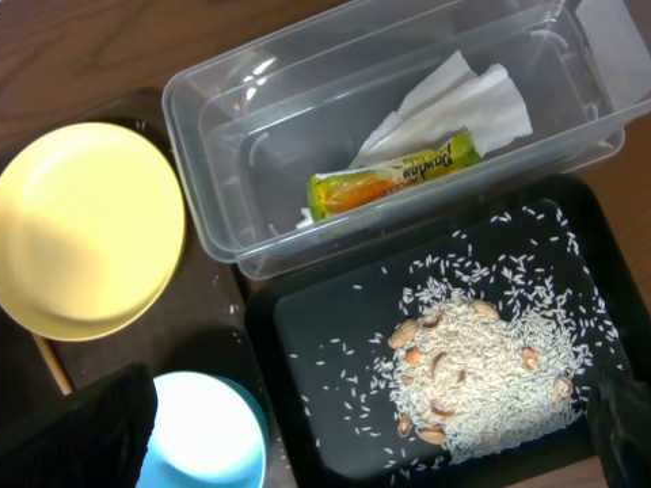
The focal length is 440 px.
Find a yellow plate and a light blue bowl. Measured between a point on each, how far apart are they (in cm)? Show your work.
Yellow plate: at (82, 222), depth ≈ 38.6 cm
Light blue bowl: at (205, 445), depth ≈ 35.0 cm
Difference across the image ≈ 21.8 cm
Depth difference = 38.6 - 35.0 = 3.6 cm
Straight-line distance = sqrt(difference across the image^2 + depth difference^2) = sqrt(21.8^2 + 3.6^2) = 22.1 cm
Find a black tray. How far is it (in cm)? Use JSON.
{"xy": [311, 309], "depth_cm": 35.5}
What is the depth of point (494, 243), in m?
0.343
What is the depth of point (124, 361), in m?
0.367
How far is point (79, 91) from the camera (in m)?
0.406
